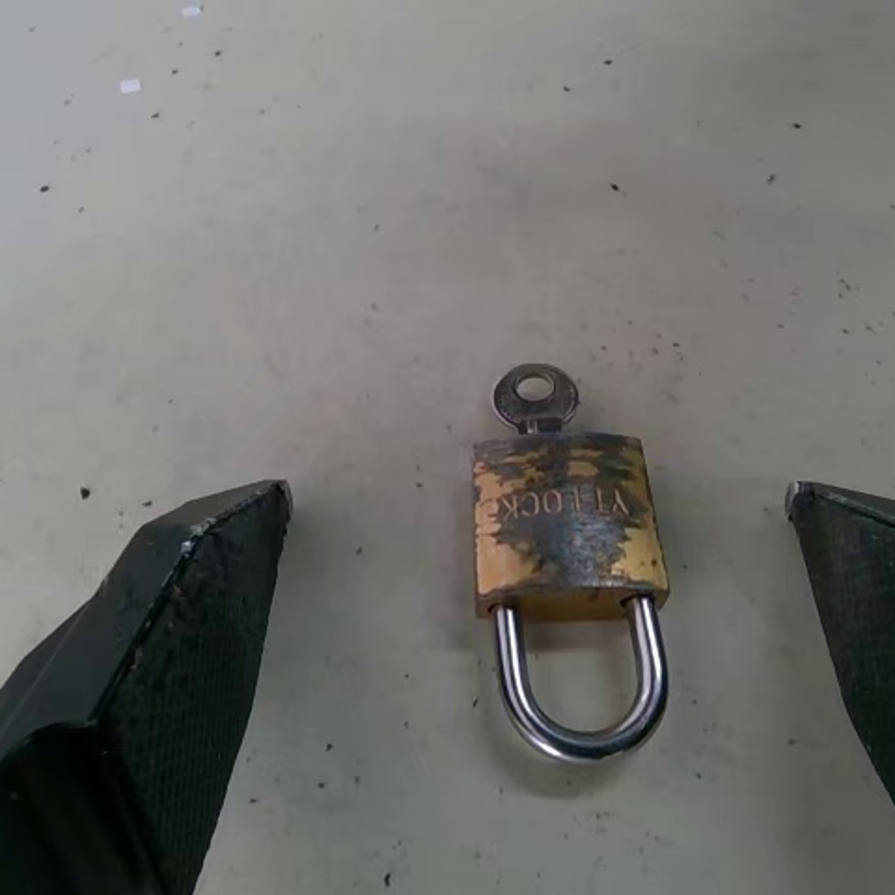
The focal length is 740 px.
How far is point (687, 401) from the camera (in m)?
0.112
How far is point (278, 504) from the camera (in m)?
0.100
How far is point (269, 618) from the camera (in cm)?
9.4
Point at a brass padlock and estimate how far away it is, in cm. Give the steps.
Position in the image: (569, 550)
Edge pixels: (475, 564), (662, 561)
Span in the image = √((662 − 475)² + (564 − 561)²) = 187 px
Physical span ≈ 2.3 cm
Distance = focal length × physical span ÷ span in the image = 740 × 2.3 ÷ 187 = 9.1 cm
